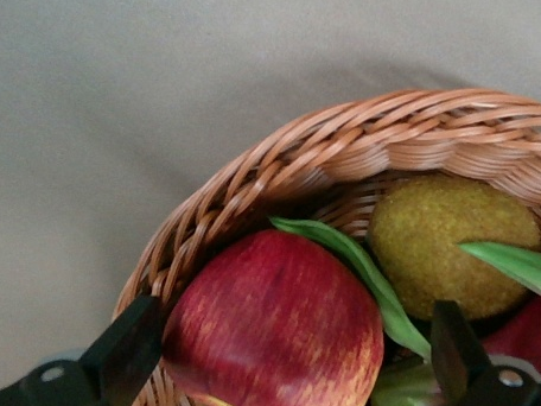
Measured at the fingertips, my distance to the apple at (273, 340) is 3.5 cm.
